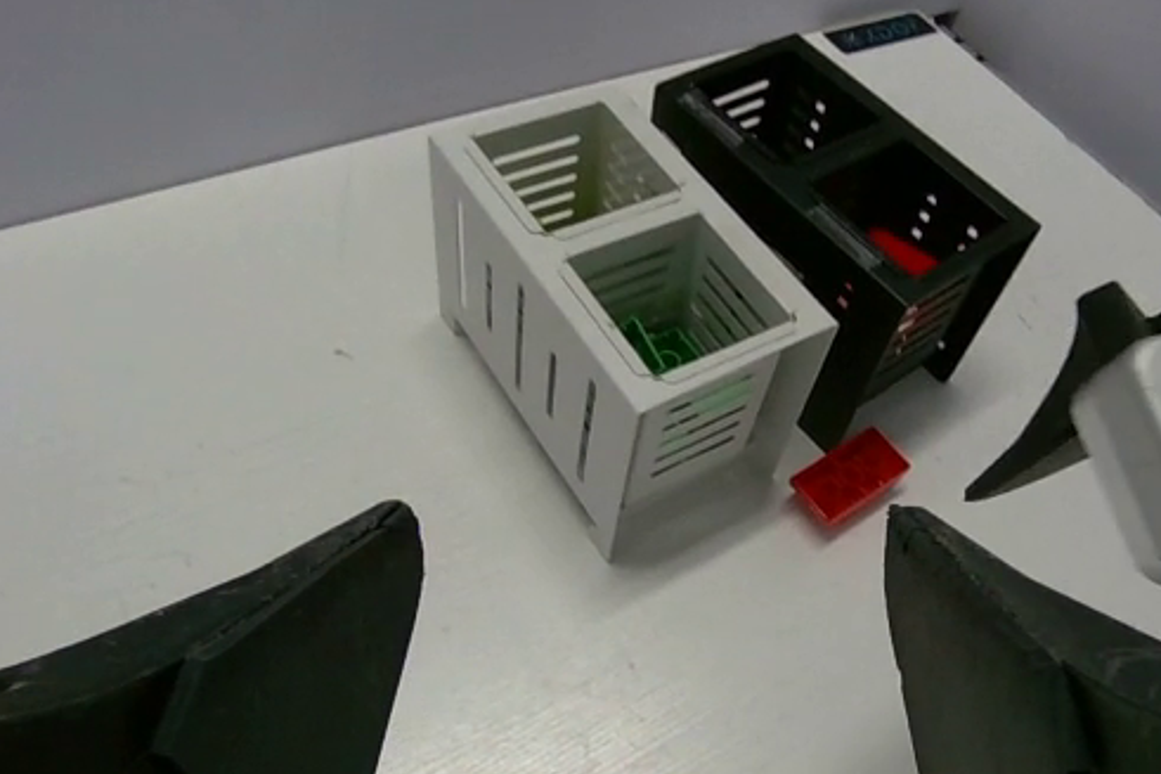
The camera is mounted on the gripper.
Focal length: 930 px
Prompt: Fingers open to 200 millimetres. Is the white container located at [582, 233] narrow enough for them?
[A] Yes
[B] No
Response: A

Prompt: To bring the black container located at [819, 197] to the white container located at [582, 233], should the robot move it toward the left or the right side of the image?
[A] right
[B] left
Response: B

